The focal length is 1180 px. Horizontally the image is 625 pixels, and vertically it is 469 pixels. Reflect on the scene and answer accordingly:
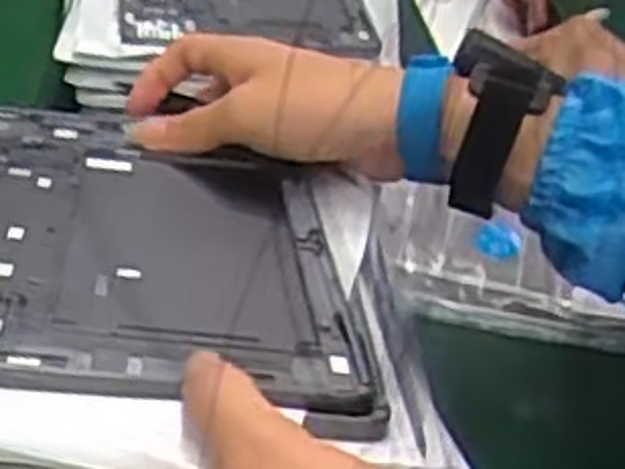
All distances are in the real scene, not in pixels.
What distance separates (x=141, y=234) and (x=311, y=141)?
97 mm

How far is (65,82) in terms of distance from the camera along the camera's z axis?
0.69 metres

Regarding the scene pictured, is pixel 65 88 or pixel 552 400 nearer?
pixel 552 400

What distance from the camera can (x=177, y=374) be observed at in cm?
37.0

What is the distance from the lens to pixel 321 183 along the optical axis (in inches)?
21.70

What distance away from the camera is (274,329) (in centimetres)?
41.5

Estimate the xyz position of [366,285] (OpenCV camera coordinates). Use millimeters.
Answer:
(21, 20, 471)

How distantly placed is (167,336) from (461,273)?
0.27 meters

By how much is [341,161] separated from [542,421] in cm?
16.9

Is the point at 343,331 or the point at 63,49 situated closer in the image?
the point at 343,331

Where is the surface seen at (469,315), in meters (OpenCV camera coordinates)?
(0.081, 0.042, 0.616)

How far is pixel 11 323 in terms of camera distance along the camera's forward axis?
1.286 ft

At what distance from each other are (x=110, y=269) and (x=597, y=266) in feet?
0.68

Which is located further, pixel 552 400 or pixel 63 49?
pixel 63 49

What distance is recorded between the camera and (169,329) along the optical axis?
40.3 centimetres

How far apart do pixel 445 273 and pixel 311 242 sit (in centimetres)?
16.3

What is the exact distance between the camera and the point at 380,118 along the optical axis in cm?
52.3

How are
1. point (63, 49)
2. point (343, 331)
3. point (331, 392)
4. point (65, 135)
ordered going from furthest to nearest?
point (63, 49)
point (65, 135)
point (343, 331)
point (331, 392)

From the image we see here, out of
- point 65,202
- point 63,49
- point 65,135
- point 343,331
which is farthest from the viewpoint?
point 63,49

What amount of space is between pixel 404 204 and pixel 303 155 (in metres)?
0.13

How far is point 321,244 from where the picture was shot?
48.3cm

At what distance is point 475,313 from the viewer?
0.62 metres

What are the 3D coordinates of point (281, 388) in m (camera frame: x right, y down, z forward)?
(-0.010, 0.049, 0.375)
